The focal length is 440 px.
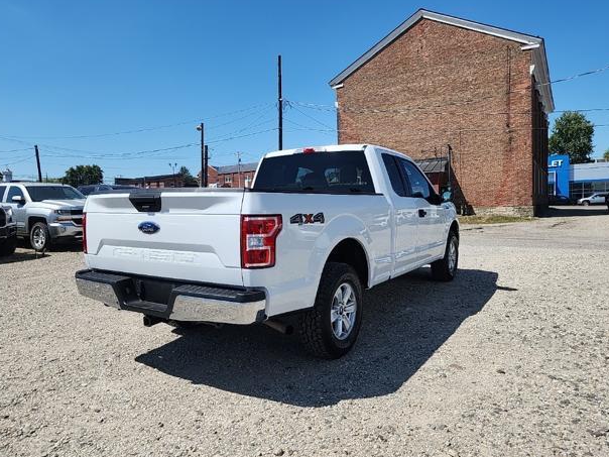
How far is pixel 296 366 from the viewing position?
3827 mm

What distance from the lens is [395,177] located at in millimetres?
5408

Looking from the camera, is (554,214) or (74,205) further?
(554,214)

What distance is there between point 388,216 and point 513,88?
24224mm

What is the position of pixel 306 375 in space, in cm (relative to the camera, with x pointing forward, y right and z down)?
(363, 1, 121)

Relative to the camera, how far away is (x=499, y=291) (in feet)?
21.9

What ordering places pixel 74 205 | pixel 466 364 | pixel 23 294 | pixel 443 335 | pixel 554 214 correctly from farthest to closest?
1. pixel 554 214
2. pixel 74 205
3. pixel 23 294
4. pixel 443 335
5. pixel 466 364

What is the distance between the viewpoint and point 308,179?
523 cm

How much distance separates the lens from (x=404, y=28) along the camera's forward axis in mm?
28479

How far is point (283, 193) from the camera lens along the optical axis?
10.6 feet

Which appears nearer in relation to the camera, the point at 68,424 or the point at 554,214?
the point at 68,424

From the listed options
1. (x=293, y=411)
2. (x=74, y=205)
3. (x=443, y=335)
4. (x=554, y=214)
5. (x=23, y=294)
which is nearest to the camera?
(x=293, y=411)

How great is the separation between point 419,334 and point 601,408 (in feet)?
5.91

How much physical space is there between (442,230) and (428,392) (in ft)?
12.4

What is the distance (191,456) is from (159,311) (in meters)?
1.13

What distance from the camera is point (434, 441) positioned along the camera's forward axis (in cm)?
269

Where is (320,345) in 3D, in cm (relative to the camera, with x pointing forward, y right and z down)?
(372, 13, 98)

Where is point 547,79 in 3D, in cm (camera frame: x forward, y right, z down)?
(3319, 1802, -1104)

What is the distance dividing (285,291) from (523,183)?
25577 millimetres

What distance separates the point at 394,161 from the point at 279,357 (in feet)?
9.32

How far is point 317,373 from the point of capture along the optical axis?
3668 mm

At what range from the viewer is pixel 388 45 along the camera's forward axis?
29.3 meters

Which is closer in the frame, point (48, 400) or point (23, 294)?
point (48, 400)
